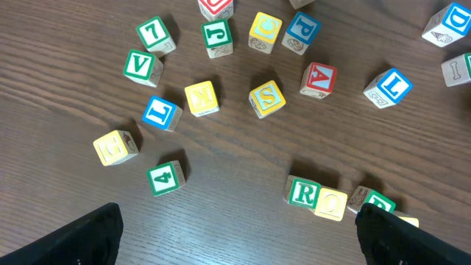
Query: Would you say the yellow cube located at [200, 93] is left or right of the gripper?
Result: Pretty sure it's left.
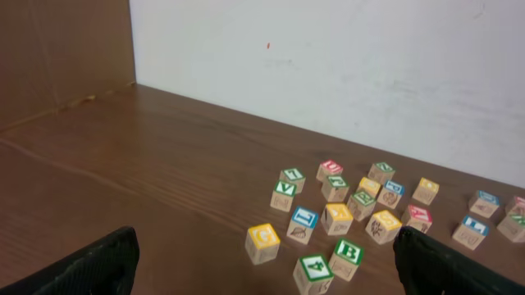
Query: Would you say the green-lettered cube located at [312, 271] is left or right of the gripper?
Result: Pretty sure it's right.
